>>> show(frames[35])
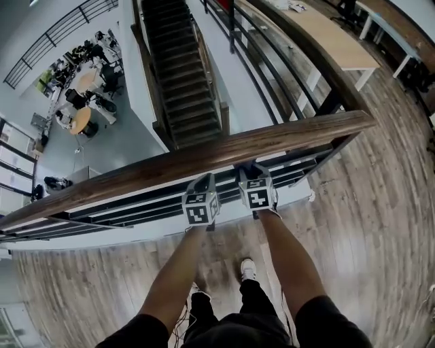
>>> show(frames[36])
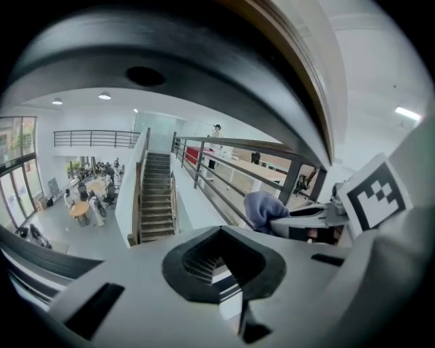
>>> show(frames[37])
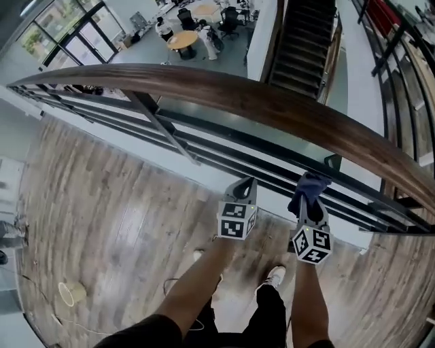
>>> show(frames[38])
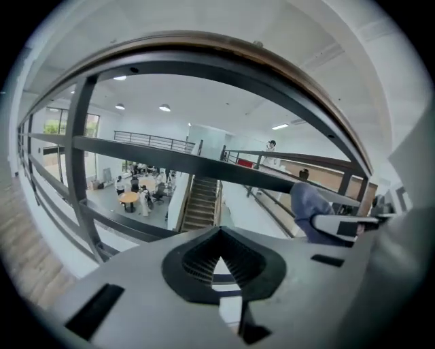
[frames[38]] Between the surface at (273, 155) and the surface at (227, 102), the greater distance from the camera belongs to the surface at (227, 102).
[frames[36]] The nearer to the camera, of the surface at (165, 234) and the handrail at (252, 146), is the handrail at (252, 146).
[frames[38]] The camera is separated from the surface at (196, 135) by 7.53 metres.
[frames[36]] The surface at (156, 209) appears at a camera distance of 3.56 metres.
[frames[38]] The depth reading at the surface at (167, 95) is 4.62 metres.
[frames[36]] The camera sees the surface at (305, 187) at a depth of 3.15 metres.
